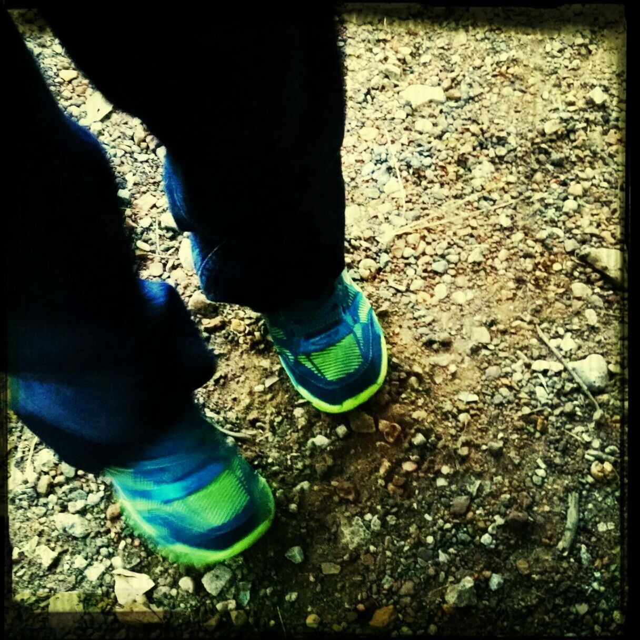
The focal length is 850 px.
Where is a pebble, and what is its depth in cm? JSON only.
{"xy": [605, 262], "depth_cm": 74.0}
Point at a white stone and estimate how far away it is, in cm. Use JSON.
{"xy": [422, 95], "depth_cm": 77.7}
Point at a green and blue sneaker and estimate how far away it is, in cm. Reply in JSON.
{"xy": [194, 495], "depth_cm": 65.1}
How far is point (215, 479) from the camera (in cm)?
65.8
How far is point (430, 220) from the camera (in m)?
0.779
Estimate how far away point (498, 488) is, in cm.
69.7
